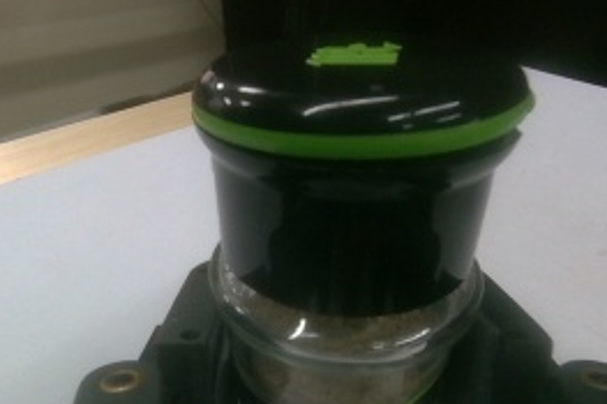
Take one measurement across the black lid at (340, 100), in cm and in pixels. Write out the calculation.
Actual size ≈ 3.5 cm
Edges: (195, 100), (531, 100)
Size in the image = 531 - 195 = 336 px
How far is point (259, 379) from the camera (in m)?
0.068
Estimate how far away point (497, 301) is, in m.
0.079
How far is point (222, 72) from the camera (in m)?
0.054
